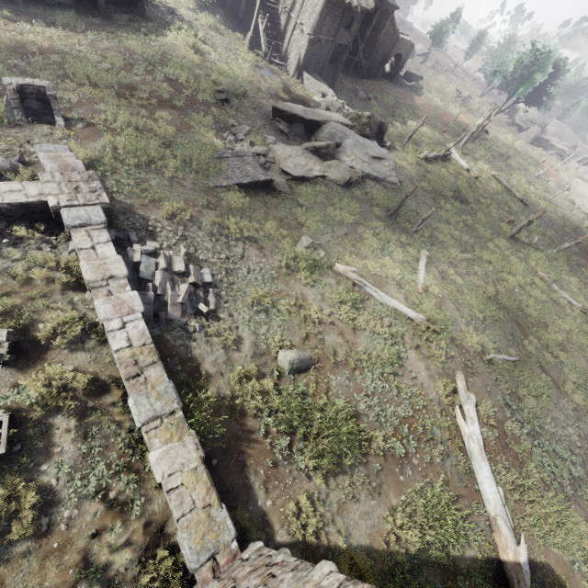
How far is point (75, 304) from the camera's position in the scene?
22.5ft

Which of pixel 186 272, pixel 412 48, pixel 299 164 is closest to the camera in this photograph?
pixel 186 272

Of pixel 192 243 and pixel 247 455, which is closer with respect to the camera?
pixel 247 455

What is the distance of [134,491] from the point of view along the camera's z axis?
552cm

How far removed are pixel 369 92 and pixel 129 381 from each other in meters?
41.4

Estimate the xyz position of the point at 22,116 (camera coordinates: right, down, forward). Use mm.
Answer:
(-9458, -6193, 10242)

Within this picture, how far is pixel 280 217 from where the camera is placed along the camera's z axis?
13555 mm

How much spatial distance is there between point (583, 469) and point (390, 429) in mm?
8691

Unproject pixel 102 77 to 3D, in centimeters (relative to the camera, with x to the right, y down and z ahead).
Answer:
(-872, -985, 1339)

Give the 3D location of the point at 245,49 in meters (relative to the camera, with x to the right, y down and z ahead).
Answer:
(-3.90, -19.78, 23.75)

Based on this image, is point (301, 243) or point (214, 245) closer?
point (214, 245)

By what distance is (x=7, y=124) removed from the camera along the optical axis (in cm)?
1003

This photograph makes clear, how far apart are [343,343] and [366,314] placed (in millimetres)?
1838

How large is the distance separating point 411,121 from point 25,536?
1657 inches

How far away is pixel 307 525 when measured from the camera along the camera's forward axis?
6566 millimetres

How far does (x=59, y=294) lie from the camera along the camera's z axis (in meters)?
6.81

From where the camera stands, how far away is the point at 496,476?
860 centimetres

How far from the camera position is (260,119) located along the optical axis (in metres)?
18.9

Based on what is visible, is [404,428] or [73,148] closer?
[404,428]

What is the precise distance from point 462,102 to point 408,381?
60.8 m

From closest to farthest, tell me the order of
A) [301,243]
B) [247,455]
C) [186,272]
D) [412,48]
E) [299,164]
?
[247,455] → [186,272] → [301,243] → [299,164] → [412,48]

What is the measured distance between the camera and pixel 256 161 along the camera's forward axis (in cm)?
1490

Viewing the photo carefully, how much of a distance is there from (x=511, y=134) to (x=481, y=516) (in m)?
61.9
